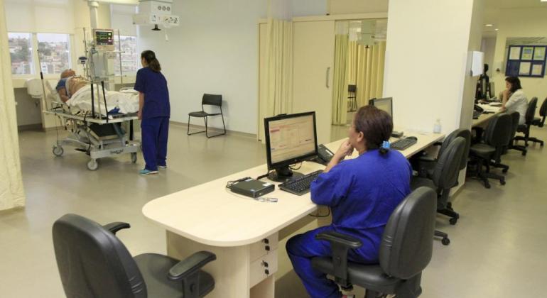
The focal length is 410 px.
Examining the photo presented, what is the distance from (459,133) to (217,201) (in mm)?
2481

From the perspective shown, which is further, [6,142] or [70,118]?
[70,118]

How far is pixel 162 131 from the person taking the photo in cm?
528

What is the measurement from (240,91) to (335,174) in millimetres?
5888

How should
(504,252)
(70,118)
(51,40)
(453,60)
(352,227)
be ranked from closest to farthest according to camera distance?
(352,227), (504,252), (453,60), (70,118), (51,40)

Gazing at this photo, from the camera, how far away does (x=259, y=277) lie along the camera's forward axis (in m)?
2.01

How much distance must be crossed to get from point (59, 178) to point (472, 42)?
4.95 metres

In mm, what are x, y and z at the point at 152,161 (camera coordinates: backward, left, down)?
(-5191, 1542, 158)

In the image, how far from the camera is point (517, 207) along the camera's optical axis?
4332 mm

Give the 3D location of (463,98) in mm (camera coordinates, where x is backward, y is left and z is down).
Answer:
(-4184, -1949, -521)

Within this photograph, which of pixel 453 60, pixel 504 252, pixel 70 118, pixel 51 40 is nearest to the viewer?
pixel 504 252

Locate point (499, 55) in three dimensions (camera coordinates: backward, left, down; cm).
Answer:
(-1023, -567, -234)

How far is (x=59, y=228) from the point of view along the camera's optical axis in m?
1.46

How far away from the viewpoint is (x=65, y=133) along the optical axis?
25.4 ft

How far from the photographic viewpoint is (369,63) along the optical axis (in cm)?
963

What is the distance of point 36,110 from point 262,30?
186 inches

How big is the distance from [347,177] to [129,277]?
1.03 meters

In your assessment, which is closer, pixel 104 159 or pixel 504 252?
pixel 504 252

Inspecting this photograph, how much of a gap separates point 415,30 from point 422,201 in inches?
119

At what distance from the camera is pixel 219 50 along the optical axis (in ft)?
25.5

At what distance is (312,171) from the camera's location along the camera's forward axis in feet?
9.21

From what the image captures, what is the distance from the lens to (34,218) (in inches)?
148

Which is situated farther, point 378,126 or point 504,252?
point 504,252
